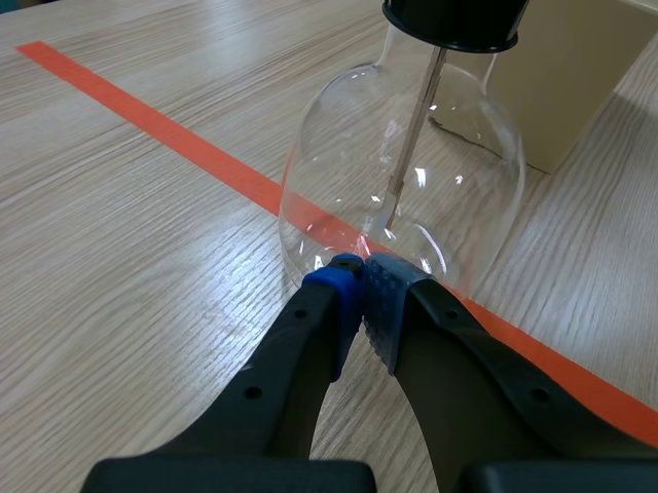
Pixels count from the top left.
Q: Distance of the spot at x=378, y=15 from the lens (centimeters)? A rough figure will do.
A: 41
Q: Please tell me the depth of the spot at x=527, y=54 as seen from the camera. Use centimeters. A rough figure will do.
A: 24
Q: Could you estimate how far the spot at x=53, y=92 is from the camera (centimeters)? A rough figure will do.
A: 27
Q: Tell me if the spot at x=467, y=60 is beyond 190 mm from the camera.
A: no
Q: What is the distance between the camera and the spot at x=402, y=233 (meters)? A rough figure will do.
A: 0.21
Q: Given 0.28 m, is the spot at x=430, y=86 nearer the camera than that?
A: yes
